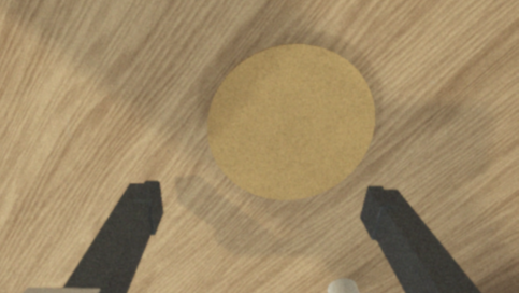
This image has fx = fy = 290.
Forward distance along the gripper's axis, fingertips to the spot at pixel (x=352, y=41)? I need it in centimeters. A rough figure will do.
I'd say 3 centimeters.
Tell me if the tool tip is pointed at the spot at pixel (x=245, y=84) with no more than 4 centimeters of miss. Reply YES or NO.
NO
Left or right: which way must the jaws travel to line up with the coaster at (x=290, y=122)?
Hmm, right.
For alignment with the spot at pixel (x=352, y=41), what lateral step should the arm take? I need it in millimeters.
46 millimeters to the right, approximately.
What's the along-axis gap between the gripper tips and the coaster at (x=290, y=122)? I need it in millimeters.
25 millimeters.
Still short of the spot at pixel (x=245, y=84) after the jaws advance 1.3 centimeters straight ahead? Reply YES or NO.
YES
